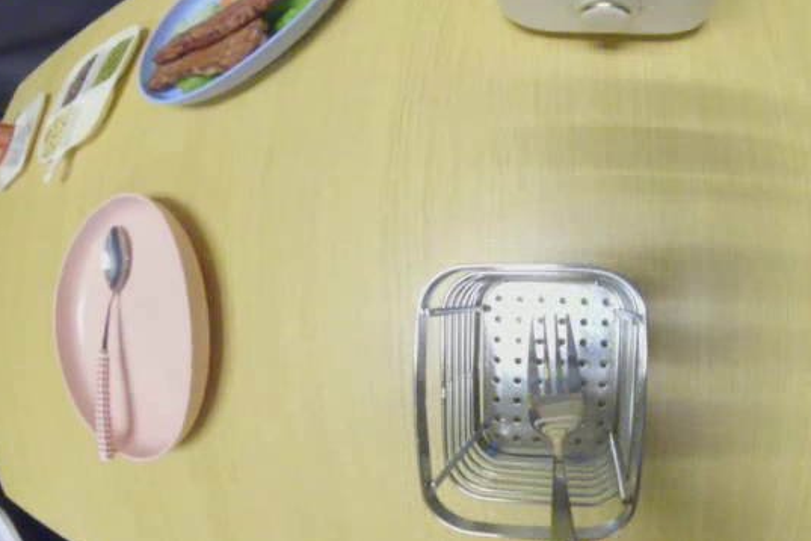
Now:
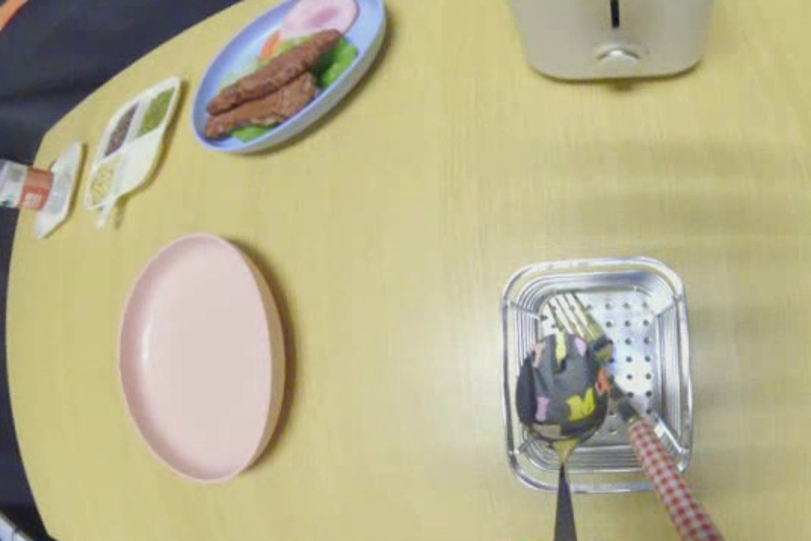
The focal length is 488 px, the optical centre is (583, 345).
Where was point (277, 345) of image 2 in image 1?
[201, 314]
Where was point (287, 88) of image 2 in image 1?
[234, 36]
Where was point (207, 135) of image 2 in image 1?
[151, 86]
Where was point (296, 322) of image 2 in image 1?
[223, 289]
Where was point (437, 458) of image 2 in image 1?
[366, 446]
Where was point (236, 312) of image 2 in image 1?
[162, 280]
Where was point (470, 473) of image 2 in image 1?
[398, 462]
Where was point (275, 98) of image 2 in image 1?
[220, 47]
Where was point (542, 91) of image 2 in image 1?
[515, 44]
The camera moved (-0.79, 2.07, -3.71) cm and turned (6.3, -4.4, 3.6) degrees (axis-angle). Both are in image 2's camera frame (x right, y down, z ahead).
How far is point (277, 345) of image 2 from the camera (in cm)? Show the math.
In image 1: (201, 314)
Lens distortion: too large to triangulate
Depth by eye ~ 29.0 cm
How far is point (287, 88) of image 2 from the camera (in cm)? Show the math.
In image 1: (234, 36)
Lens distortion: too large to triangulate
Depth by eye ~ 28.2 cm
